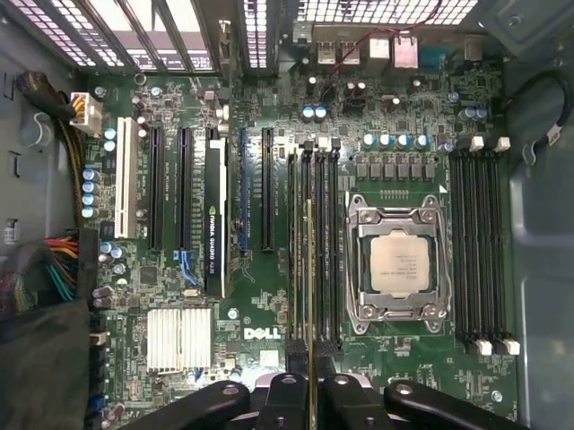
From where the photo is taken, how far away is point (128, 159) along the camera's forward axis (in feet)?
0.814

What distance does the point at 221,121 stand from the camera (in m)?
0.209

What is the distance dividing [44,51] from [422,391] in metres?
0.279

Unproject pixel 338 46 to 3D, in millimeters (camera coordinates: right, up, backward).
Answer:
(39, 128, -259)

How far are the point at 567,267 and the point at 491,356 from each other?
87 millimetres

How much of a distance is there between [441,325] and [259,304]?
0.449 ft

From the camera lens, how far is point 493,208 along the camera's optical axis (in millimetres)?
267

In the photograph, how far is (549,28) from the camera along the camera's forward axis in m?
0.203

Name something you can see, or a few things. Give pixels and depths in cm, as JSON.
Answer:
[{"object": "processor socket", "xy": [396, 264], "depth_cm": 25.9}]

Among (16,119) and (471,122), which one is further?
(471,122)

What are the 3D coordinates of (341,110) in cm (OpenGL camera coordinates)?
(4.3, 8.4, -27.2)

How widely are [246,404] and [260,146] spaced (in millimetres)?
198

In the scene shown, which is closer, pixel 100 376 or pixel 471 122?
pixel 100 376

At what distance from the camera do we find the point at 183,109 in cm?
26.8

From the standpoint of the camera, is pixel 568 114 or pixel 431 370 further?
pixel 431 370

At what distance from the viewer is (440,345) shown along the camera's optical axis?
0.263 meters

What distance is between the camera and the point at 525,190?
26.4 cm

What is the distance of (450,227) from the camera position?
0.886 ft
